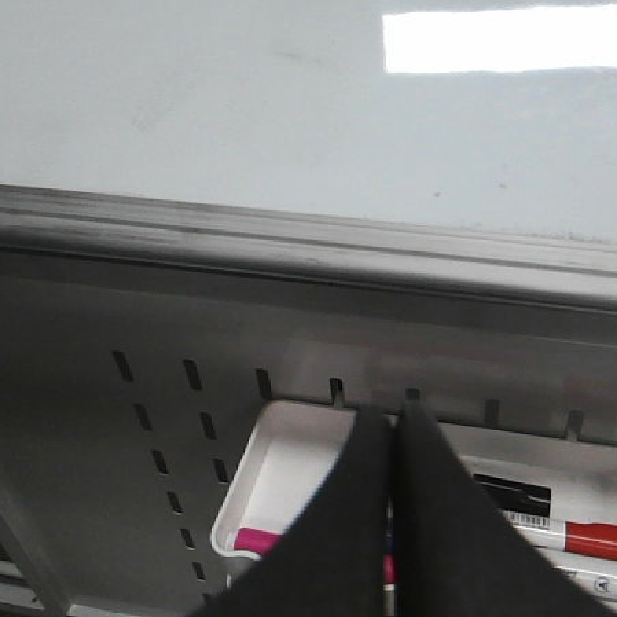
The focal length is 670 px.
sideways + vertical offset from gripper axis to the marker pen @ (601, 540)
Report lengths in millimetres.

96 right and 158 down

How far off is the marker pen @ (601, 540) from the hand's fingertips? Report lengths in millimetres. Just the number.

239

